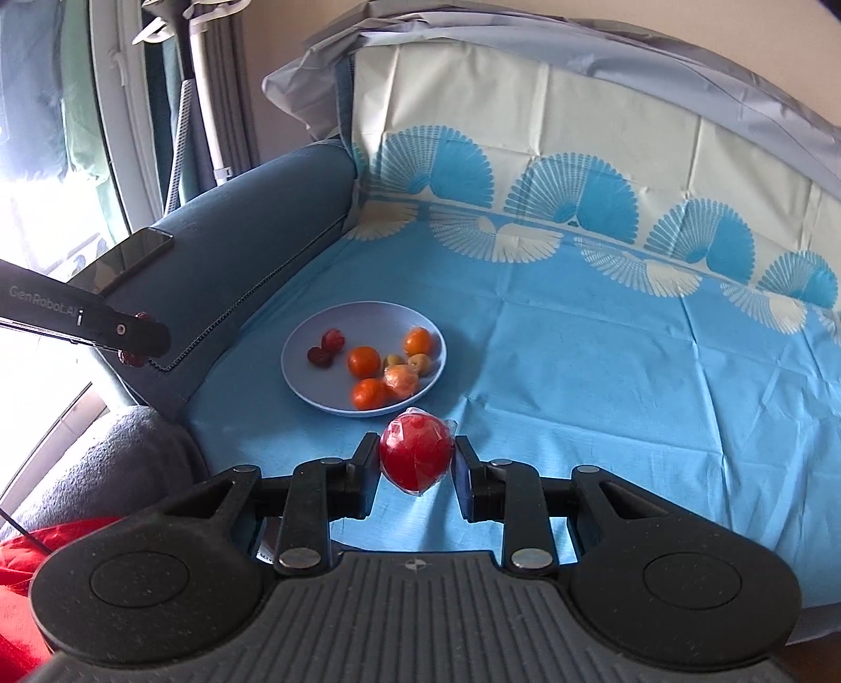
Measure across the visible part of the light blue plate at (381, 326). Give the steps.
Real size ≈ 19.5 cm
Opposite edges: (280, 359), (445, 359)
Size in pixels = 445 - 280 = 165 px
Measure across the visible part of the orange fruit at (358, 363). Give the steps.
Real size ≈ 3.8 cm
Opposite edges: (347, 366), (379, 358)
Size in pixels = √((379 - 347)² + (366 - 358)²) = 33 px
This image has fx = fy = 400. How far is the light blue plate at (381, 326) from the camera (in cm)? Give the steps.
Depth = focal length · real size / size in pixels = 400 · 19.5 / 165 = 47.3 cm
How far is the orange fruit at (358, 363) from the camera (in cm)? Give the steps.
Depth = focal length · real size / size in pixels = 400 · 3.8 / 33 = 46.1 cm
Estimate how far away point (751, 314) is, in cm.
53.8
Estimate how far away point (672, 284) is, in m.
0.60
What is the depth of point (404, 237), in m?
0.72
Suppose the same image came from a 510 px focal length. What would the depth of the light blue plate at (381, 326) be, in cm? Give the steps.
Depth = focal length · real size / size in pixels = 510 · 19.5 / 165 = 60.3 cm
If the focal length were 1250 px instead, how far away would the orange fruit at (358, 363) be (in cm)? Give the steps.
Depth = focal length · real size / size in pixels = 1250 · 3.8 / 33 = 143.9 cm
